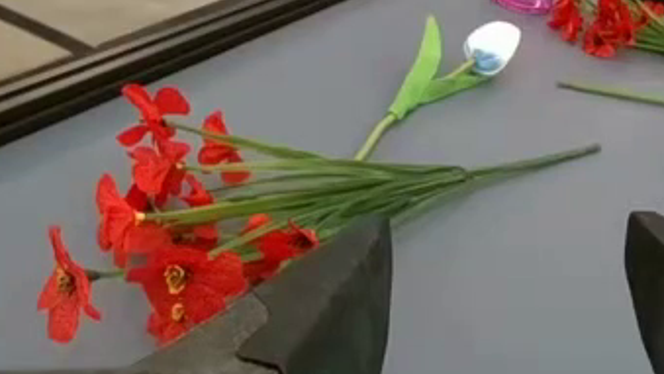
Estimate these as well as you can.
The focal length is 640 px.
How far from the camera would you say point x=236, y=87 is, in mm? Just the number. 414
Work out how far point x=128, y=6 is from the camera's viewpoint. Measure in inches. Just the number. 100.7
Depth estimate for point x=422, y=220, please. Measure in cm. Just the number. 32.3
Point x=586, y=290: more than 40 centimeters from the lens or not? No
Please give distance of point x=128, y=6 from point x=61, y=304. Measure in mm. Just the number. 2542
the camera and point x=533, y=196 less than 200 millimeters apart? No
